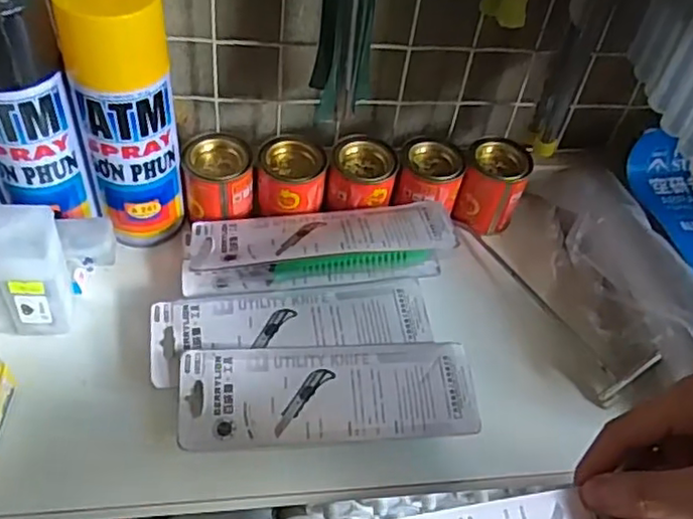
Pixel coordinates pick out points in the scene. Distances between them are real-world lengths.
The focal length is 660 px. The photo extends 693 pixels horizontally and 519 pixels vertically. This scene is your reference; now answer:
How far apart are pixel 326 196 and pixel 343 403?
18.9 cm

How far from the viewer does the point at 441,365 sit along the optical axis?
457 millimetres

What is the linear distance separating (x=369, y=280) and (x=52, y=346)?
0.765 ft

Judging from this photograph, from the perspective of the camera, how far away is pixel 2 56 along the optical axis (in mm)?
397

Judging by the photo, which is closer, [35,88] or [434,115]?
[35,88]

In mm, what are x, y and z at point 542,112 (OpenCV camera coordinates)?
(164, -124, 549)

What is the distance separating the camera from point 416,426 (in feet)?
1.42

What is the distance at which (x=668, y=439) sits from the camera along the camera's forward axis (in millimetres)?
307

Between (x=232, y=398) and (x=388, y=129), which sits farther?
(x=388, y=129)

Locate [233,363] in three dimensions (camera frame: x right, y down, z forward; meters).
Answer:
(-0.077, 0.071, 0.444)

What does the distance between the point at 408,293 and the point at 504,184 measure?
0.432 feet

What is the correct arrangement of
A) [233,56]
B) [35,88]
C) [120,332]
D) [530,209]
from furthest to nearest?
[530,209]
[233,56]
[120,332]
[35,88]

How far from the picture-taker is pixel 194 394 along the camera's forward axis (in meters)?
0.43

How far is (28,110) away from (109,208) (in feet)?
0.36

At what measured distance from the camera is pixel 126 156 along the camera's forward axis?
453mm

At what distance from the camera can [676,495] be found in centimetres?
28.2

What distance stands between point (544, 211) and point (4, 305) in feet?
1.44

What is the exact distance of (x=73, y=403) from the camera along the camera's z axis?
1.446 feet

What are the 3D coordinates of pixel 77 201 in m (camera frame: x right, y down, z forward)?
(-0.204, -0.044, 0.496)

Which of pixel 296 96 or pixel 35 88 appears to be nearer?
pixel 35 88

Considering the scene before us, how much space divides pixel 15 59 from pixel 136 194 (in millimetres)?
126

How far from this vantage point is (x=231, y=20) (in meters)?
0.51

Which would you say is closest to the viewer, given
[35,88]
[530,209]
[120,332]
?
[35,88]
